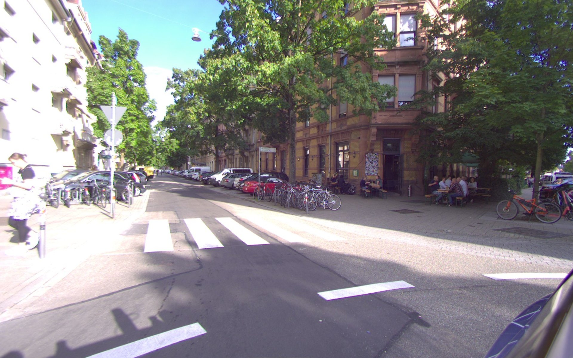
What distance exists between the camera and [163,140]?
66.4 m

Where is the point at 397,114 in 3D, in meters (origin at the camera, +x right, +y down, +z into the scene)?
(6.98, -3.61, 18.06)

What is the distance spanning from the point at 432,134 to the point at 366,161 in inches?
166

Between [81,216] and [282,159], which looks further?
[282,159]

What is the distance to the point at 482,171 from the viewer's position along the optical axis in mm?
17296

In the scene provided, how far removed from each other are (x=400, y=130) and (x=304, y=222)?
1248 cm

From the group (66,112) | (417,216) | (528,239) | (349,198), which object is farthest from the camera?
(66,112)

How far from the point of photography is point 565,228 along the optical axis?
27.8ft

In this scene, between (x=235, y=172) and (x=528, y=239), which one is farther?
(x=235, y=172)

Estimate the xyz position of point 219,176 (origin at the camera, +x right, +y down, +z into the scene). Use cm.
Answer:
(-654, 11, 3063)

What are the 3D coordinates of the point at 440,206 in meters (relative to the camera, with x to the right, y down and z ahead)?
(7.10, 1.35, 13.27)

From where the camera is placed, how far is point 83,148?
32.0 metres

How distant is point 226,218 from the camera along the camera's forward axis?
9768mm

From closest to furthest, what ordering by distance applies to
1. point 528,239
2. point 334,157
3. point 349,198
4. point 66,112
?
point 528,239 < point 349,198 < point 334,157 < point 66,112

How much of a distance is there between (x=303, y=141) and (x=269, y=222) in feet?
61.7

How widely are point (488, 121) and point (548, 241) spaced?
23.4 ft

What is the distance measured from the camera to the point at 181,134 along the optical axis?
1304 inches

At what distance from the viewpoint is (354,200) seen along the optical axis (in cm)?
1574

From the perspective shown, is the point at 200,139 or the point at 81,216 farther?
the point at 200,139

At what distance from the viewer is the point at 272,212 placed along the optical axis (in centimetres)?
1160

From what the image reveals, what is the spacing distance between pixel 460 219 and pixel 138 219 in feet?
34.1

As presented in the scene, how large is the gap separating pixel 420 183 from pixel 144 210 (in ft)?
52.4

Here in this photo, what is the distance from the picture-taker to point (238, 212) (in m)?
11.1
